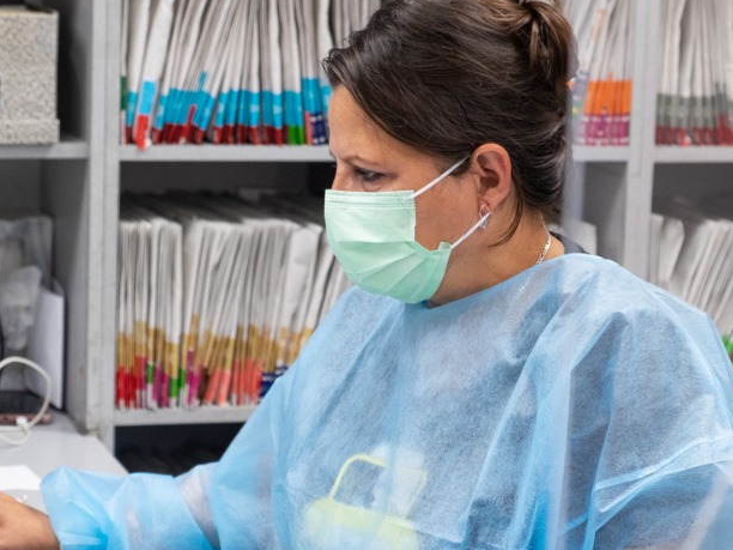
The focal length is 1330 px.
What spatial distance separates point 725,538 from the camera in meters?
1.16

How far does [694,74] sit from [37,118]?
3.61 ft

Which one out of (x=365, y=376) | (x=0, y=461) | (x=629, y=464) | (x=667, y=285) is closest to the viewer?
(x=629, y=464)

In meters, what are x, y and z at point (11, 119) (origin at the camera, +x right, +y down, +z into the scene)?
(-0.53, -0.23, 2.00)

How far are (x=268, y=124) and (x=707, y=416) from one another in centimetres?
114

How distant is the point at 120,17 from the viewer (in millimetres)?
2012

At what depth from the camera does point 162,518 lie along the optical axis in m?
1.53

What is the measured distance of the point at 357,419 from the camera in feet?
4.70

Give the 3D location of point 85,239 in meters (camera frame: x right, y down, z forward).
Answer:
(-0.44, -0.06, 2.07)

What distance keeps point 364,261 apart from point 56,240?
102cm

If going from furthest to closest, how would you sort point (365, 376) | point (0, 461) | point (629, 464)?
point (0, 461) > point (365, 376) > point (629, 464)

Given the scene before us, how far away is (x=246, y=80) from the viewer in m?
2.14

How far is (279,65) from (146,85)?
22 centimetres

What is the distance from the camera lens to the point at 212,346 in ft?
7.20

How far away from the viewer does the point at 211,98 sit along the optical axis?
6.94ft

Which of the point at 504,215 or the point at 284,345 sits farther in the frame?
the point at 284,345

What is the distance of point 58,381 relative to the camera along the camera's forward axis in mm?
2194

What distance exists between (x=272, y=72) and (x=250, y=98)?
5cm

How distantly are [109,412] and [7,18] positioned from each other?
24.8 inches

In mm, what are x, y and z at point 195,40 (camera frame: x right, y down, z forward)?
(-269, -370, 2096)

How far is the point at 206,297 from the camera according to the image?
2.17m

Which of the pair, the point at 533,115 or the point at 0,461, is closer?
the point at 533,115

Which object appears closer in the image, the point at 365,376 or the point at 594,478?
the point at 594,478
